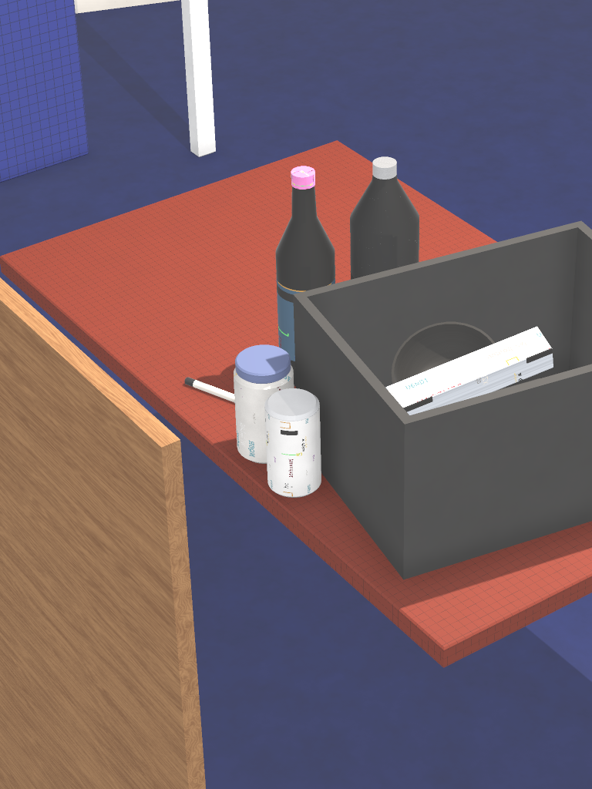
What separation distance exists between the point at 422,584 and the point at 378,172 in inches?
20.76

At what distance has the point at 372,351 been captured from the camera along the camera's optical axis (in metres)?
2.453

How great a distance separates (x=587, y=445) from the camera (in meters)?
2.279

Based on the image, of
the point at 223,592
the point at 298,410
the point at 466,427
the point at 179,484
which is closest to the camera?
the point at 179,484

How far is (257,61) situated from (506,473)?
2.783 metres

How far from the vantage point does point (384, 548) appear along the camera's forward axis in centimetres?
230.2

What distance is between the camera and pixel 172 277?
9.302 ft

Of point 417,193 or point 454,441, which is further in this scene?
point 417,193

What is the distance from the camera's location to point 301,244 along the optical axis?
8.151ft

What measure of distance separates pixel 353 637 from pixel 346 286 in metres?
0.883

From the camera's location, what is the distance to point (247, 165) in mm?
4409

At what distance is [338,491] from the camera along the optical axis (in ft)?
7.880

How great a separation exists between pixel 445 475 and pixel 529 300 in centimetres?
39.4

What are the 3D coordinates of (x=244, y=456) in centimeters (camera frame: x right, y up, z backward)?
(-6.4, -7.7, -246.0)

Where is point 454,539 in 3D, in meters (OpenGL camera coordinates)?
(0.182, -0.167, -2.269)

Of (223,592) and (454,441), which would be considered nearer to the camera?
(454,441)

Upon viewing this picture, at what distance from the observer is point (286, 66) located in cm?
482.5

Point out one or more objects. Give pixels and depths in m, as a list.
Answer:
- box (475, 373): 2.308 m
- jar (253, 393): 2.394 m
